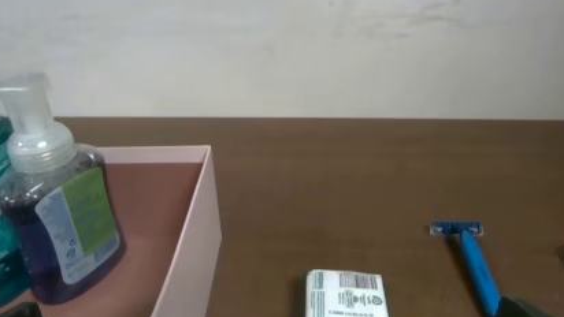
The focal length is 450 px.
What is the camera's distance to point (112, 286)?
34.6 centimetres

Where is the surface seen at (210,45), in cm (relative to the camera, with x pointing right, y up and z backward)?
(-9.7, 15.2, -59.5)

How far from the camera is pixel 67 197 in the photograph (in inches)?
11.86

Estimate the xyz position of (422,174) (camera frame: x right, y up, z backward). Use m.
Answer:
(0.151, -0.017, -0.489)

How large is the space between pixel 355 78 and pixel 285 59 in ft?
0.318

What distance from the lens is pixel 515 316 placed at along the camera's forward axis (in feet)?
0.292

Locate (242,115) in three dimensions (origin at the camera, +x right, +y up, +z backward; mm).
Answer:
(-57, 62, -640)

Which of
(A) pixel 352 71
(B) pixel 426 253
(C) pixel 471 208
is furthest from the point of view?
(A) pixel 352 71

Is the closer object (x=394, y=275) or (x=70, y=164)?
(x=70, y=164)

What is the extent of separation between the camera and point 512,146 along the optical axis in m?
0.541

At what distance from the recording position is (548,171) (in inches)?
19.29

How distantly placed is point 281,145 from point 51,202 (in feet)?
1.025

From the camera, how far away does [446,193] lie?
455 millimetres

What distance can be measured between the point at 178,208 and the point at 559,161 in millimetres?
421

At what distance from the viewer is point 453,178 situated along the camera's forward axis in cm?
47.9

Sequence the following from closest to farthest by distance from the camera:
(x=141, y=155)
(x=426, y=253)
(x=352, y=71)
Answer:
(x=141, y=155), (x=426, y=253), (x=352, y=71)

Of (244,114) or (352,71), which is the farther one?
(244,114)

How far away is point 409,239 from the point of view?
389mm

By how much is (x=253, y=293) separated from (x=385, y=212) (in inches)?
6.24

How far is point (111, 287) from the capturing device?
0.344 metres

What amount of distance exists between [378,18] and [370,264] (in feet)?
1.089

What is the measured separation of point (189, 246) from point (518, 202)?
329mm

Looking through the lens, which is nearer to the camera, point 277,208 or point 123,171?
point 123,171
